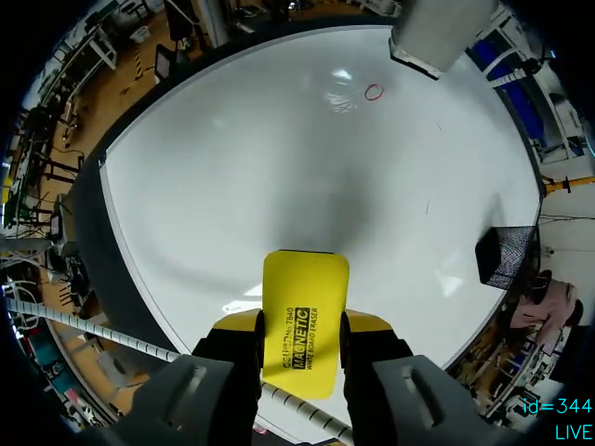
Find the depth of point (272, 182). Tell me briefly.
That's 18.4 centimeters.
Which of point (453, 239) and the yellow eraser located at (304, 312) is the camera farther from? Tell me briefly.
Point (453, 239) is further away.
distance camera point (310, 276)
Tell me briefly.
It's 10.6 centimeters away.
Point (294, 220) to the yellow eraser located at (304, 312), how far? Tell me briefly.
That's roughly 9.9 centimeters.
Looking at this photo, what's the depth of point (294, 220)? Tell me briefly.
Approximately 18.5 centimeters.
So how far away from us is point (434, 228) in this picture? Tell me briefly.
Somewhere near 19.7 centimeters.
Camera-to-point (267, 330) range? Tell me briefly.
Looks like 10.2 centimeters.
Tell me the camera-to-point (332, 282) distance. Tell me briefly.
About 10.6 centimeters from the camera.
